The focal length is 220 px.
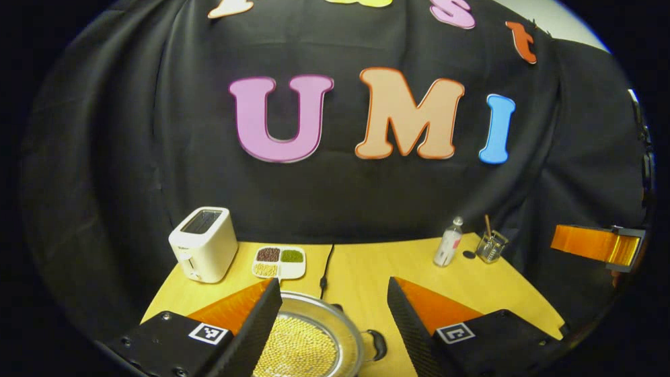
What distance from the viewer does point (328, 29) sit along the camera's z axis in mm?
424

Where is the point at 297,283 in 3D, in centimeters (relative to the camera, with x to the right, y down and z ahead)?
(-9.9, 28.5, 51.1)

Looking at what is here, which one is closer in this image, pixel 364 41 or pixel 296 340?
pixel 296 340

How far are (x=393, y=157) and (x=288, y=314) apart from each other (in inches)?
20.93

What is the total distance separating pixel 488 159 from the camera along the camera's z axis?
65.2 centimetres

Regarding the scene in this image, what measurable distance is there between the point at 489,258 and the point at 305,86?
833 mm

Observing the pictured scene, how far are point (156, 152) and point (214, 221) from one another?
0.355 meters

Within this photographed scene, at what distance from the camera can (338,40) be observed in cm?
44.1

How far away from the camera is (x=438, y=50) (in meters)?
0.467

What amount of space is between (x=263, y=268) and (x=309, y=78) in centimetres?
58.8

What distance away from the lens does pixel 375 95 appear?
51.0cm

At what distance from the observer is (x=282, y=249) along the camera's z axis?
2.069 feet

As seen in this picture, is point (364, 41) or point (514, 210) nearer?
point (364, 41)

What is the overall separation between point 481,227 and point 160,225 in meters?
1.282

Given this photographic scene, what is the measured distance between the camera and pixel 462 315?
7.4 cm

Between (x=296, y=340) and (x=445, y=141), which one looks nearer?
(x=296, y=340)

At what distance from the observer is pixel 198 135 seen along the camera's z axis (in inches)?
20.77

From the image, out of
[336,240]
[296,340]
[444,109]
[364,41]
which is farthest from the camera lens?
[336,240]

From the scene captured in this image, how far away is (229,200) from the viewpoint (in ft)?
2.029

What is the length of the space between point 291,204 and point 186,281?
415 mm

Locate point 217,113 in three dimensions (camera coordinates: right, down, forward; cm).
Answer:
(-33.4, -24.1, 51.1)

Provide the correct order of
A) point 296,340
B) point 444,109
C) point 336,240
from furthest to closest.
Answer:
1. point 336,240
2. point 444,109
3. point 296,340

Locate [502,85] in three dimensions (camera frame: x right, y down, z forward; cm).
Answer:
(63.1, -44.2, 53.2)
